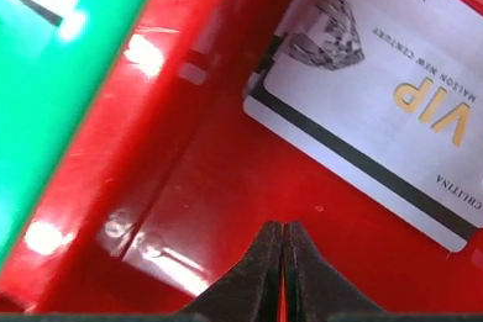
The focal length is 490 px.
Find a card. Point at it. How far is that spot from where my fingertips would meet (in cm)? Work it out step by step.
Where the fingertips would meet: at (282, 231), depth: about 15.0 cm
Card: at (392, 83), depth: about 14.8 cm
Ahead = object depth - fingertip depth = 14.8 - 15.0 = -0.2 cm
Right of the fingertips: about 3.3 cm
Down from the fingertips: about -4.5 cm
Distance = sqrt(ahead^2 + right^2 + down^2) = sqrt((-0.2)^2 + 3.3^2 + (-4.5)^2) = 5.6 cm
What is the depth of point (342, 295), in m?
0.09
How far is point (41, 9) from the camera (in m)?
0.15
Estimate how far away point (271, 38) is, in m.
0.15
